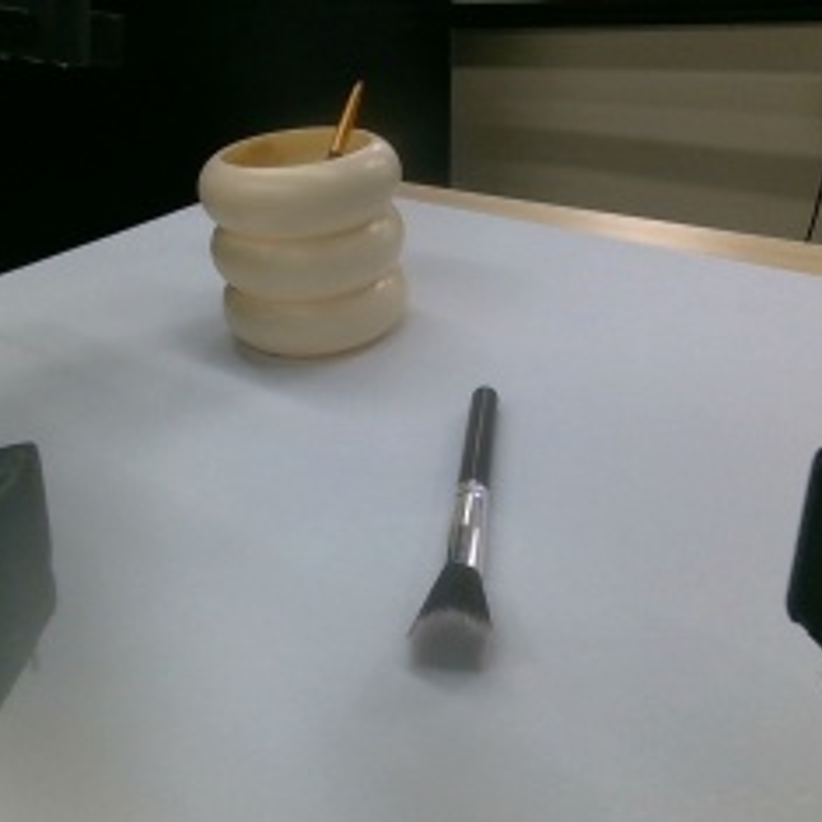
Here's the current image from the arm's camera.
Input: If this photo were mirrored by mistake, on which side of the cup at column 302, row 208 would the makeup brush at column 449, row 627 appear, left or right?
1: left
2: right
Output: 1
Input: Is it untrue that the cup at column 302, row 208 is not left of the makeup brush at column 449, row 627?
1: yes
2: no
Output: 1
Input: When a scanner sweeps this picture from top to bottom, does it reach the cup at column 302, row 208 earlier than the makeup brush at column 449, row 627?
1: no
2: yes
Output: 2
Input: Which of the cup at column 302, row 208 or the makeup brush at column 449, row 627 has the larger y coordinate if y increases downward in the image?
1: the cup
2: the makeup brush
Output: 2
